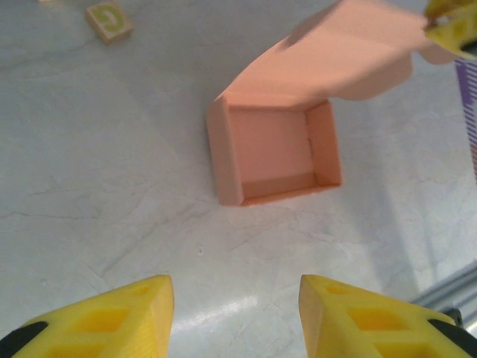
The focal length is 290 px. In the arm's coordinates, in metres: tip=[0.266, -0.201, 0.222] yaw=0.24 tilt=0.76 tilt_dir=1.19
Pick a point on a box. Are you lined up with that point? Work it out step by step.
Box: at (279, 153)
Spot straight below the gripper: (128, 247)
Gap right in the picture: about 0.169 m
Gap up in the picture: about 0.105 m
Picture right, in the arm's axes = (cos(yaw), sin(yaw)) = (cos(0.24), sin(0.24)) = (0.971, 0.238)
Picture up, in the arm's axes = (-sin(yaw), cos(yaw)) = (-0.238, 0.971)
Move = gap right * picture right + gap up * picture up = 0.169 * (0.971, 0.238) + 0.105 * (-0.238, 0.971) = (0.139, 0.142) m
New position = tip + move = (0.266, -0.201) + (0.139, 0.142) = (0.405, -0.059) m
Distance to move = sqrt(0.139^2 + 0.142^2) = 0.199 m
Lined up (within 0.02 m)? 0.199 >= 0.02, so no
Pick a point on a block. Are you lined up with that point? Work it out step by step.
Block: at (109, 21)
Spot straight below the gripper: (128, 247)
Gap right in the picture: about -0.030 m
Gap up in the picture: about 0.203 m
Picture right, in the arm's axes = (cos(yaw), sin(yaw)) = (cos(0.24), sin(0.24)) = (0.971, 0.238)
Picture up, in the arm's axes = (-sin(yaw), cos(yaw)) = (-0.238, 0.971)
Move = gap right * picture right + gap up * picture up = -0.030 * (0.971, 0.238) + 0.203 * (-0.238, 0.971) = (-0.077, 0.190) m
New position = tip + move = (0.266, -0.201) + (-0.077, 0.190) = (0.189, -0.011) m
Distance to move = sqrt((-0.077)^2 + 0.190^2) = 0.205 m
Lined up (within 0.02 m)? 0.205 >= 0.02, so no
